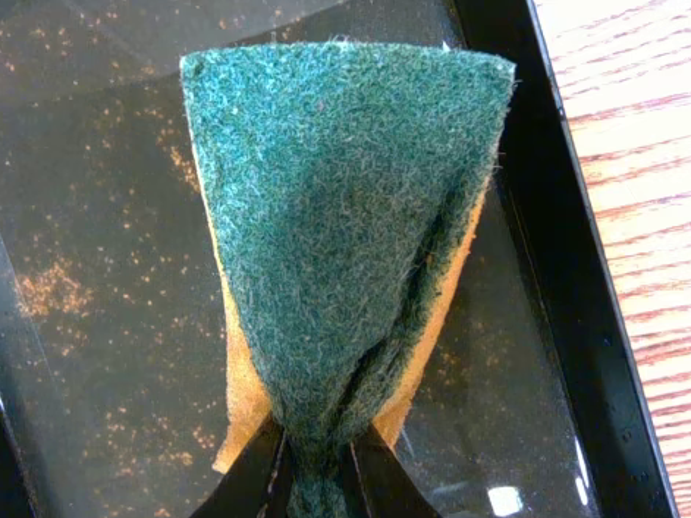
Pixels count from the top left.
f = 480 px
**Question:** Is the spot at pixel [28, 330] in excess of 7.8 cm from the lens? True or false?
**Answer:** true

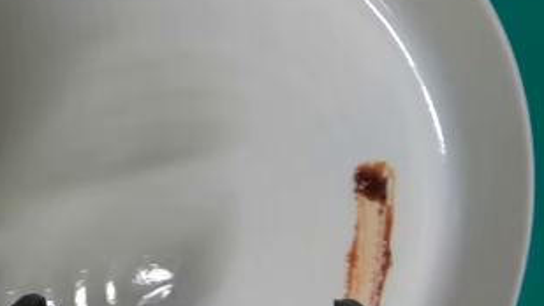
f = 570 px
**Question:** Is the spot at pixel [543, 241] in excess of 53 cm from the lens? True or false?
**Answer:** false

